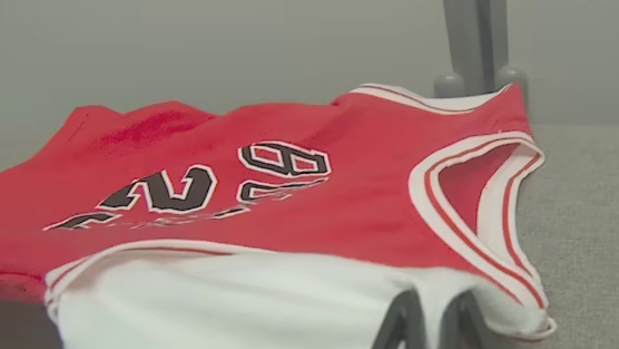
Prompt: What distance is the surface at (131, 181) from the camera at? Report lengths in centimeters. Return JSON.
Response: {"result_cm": 41.3}

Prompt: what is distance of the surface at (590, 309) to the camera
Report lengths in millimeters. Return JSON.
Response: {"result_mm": 243}

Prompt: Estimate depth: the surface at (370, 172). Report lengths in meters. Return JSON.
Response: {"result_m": 0.341}

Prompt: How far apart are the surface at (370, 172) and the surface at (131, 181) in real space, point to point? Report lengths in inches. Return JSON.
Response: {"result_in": 6.8}

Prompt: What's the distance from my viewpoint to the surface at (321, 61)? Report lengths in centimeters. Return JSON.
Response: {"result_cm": 73.3}

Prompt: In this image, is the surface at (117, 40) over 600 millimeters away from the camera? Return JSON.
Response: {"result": true}

